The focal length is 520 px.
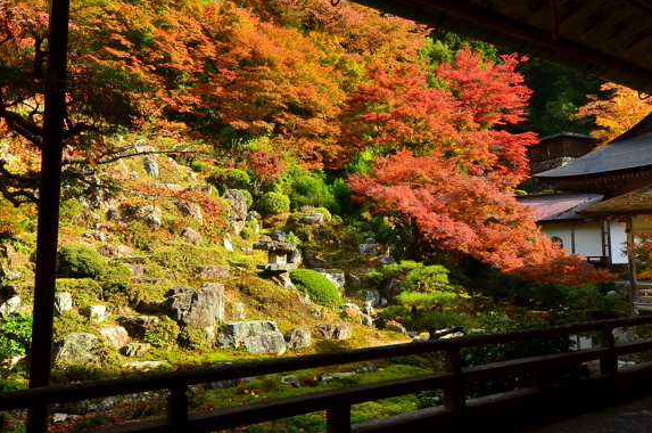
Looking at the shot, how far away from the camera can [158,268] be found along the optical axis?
10347 millimetres

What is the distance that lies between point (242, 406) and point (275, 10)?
48.0 feet

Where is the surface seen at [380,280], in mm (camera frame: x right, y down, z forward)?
(1323, 1591, 13172)

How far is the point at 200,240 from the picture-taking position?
11.8 m

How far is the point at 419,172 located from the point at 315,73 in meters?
3.99

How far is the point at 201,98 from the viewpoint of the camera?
45.4 ft

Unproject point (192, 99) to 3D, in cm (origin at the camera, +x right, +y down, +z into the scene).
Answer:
(-299, -261, 1123)

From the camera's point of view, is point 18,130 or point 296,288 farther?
point 296,288

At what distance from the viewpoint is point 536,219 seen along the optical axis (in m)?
19.9

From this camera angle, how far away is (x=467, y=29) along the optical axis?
3798 mm

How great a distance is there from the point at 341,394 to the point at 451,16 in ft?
8.66

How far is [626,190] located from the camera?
17.4 m

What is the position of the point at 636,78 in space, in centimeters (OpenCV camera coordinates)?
(276, -125, 482)

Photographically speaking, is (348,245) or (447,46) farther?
(447,46)

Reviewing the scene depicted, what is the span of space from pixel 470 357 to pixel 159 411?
379cm

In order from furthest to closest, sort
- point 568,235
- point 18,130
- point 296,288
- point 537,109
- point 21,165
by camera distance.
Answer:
1. point 537,109
2. point 568,235
3. point 296,288
4. point 21,165
5. point 18,130

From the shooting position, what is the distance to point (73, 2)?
29.9 ft

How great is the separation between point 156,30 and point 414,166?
6726mm

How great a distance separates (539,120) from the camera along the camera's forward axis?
29.0 m

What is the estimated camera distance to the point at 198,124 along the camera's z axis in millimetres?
15368

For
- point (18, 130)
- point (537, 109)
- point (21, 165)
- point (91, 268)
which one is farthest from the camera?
point (537, 109)

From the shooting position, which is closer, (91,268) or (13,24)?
(13,24)

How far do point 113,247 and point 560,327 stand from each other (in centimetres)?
846
